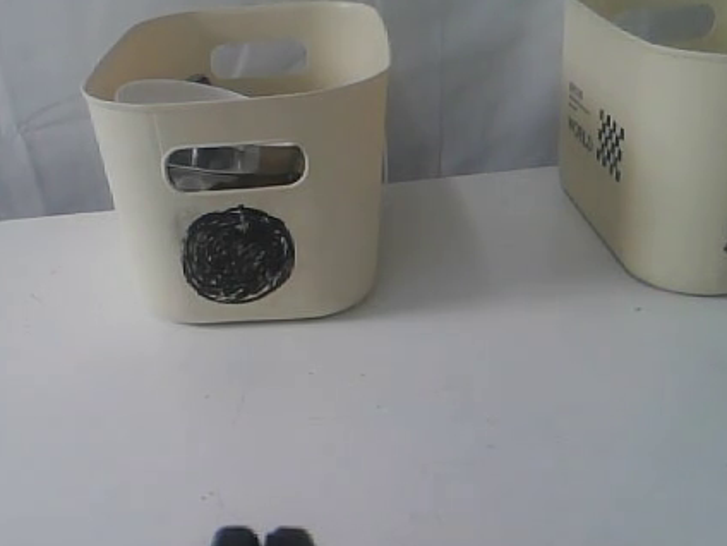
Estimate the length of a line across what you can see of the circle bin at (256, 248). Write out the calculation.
Physical size ≈ 15.8 cm
Edges: (106, 172), (383, 155)
Apparent size = √((383 - 106)² + (172 - 155)²) = 278 px
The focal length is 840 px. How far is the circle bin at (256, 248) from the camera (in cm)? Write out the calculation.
Depth = focal length × physical size / apparent size = 840 × 15.8 / 278 = 47.7 cm
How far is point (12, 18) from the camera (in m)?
0.704
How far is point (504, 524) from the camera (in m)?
0.361
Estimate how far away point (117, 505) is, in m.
0.396
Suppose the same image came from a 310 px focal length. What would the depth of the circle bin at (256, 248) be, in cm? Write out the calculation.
Depth = focal length × physical size / apparent size = 310 × 15.8 / 278 = 17.6 cm
